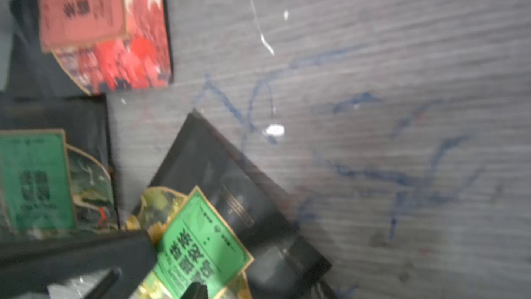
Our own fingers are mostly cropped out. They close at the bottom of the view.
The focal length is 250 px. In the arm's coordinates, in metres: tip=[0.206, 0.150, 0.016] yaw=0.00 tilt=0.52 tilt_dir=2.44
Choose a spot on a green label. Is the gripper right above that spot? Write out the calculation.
Green label: pixel (203, 255)
Where the gripper would land: (269, 289)
Gap right in the picture ≈ -0.029 m
Gap up in the picture ≈ 0.008 m
Picture right, in the arm's axes = (cos(yaw), sin(yaw)) = (cos(0.00), sin(0.00)) = (1.000, 0.000)
Picture up, in the arm's axes = (-sin(yaw), cos(yaw)) = (0.000, 1.000)
Move = gap right · picture right + gap up · picture up = -0.029 · (1.000, 0.000) + 0.008 · (0.000, 1.000) = (-0.029, 0.008) m
Target = tip + move = (0.206, 0.150) + (-0.029, 0.008) = (0.177, 0.158) m
Length of the move = √((-0.029)² + 0.008²) = 0.030 m
Lined up (within 0.02 m)? 0.030 ≥ 0.02, so no
